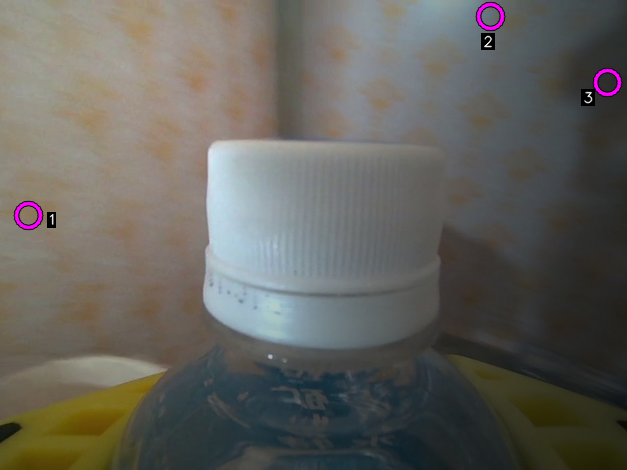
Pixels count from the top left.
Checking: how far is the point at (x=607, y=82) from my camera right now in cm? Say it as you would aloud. Forty-four centimetres.
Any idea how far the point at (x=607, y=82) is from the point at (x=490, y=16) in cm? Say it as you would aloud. Sixteen centimetres.
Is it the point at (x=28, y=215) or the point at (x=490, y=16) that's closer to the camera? The point at (x=28, y=215).
